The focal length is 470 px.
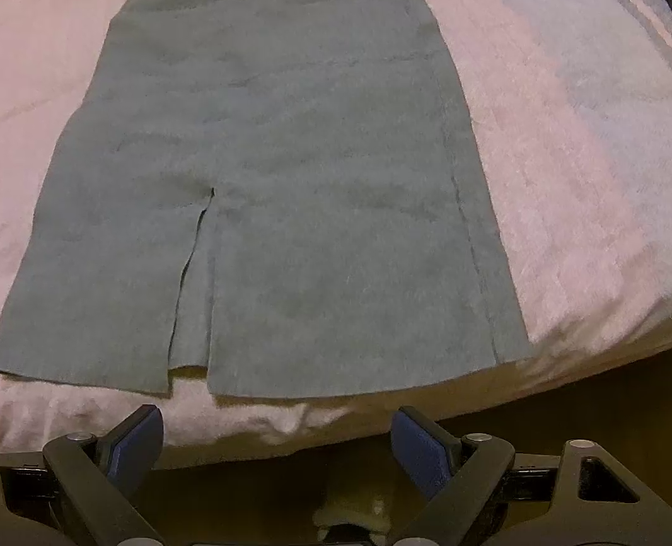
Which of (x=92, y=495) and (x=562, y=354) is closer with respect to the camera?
(x=92, y=495)

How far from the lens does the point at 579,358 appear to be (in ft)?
1.144

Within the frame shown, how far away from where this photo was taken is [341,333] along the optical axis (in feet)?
1.091

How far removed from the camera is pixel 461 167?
0.377 meters

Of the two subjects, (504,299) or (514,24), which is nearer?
(504,299)

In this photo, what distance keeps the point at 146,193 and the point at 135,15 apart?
31.6 centimetres

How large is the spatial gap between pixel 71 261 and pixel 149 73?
23.5 centimetres

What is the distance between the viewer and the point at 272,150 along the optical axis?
39.7 cm

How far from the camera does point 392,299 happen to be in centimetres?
33.8

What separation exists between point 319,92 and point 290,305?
0.214 m

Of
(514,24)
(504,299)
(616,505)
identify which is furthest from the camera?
(514,24)

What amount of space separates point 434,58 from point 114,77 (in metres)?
0.356

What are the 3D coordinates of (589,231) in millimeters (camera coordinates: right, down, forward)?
(220, -39, 362)

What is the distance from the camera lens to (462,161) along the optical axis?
1.247 feet

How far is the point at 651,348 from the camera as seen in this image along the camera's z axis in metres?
0.356

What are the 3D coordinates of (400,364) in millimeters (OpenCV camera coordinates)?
(46, 63, 325)

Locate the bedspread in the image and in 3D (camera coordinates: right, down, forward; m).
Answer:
[594, 130], at (0.259, -0.143, 0.400)

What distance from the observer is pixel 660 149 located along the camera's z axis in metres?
0.389
